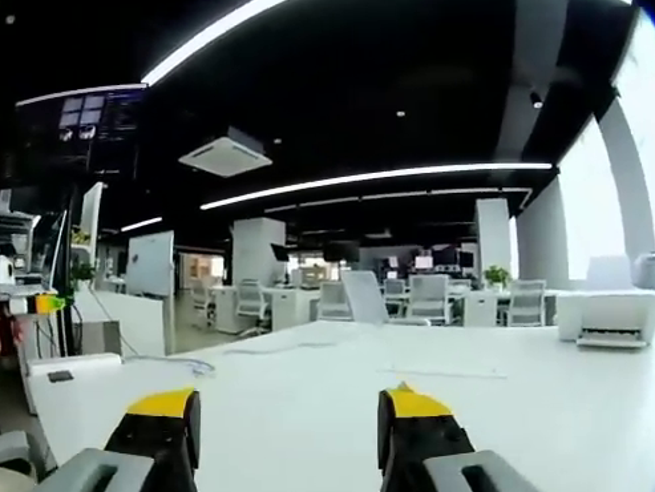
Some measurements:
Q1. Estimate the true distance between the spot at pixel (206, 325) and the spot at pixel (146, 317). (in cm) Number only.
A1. 292.9

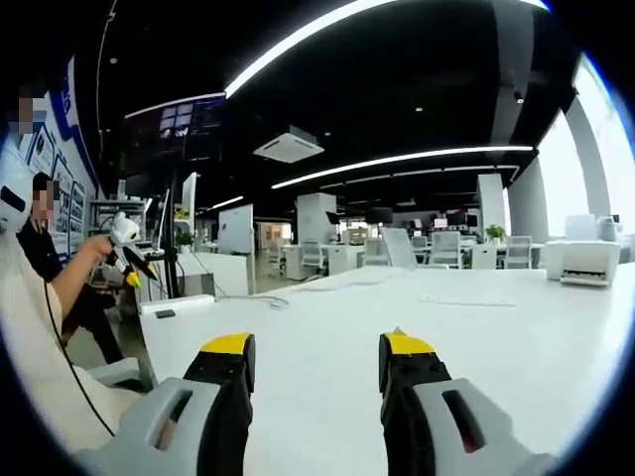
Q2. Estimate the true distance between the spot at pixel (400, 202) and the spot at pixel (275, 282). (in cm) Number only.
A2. 363.3

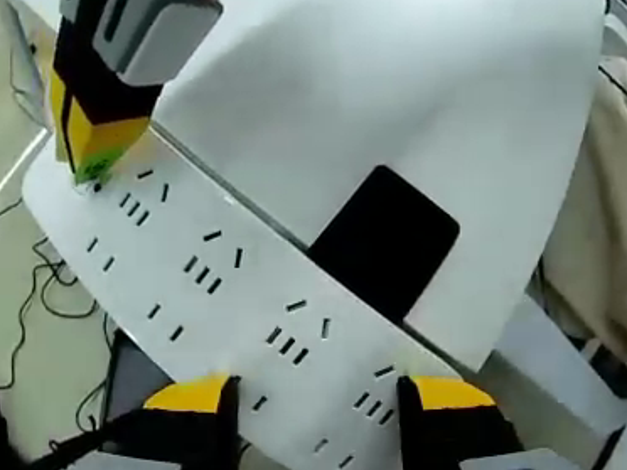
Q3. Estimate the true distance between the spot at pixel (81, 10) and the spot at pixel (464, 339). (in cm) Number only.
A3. 19.9

